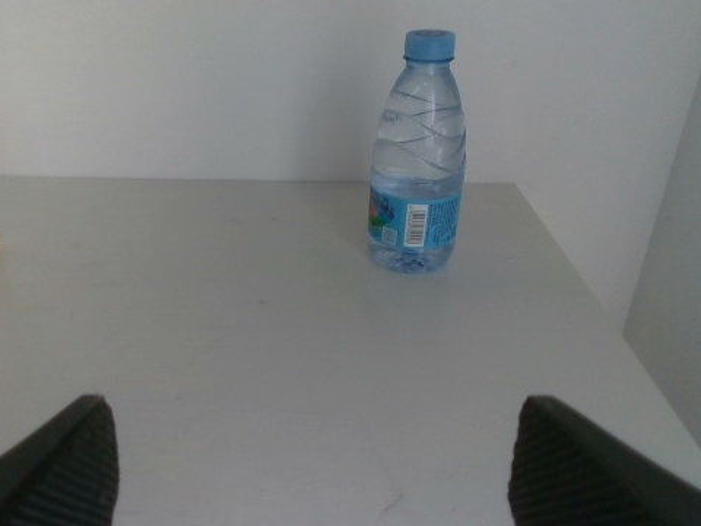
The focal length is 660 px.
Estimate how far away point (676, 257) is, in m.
0.633
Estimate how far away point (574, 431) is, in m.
0.100
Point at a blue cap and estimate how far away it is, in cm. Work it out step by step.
Pixel: (431, 43)
Edges: (406, 45), (454, 45)
Size in the image = 454 - 406 = 48 px
True size ~ 3.0 cm
Depth = focal length * true size / size in the image = 660 * 3.0 / 48 = 41.2 cm
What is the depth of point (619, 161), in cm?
63.8
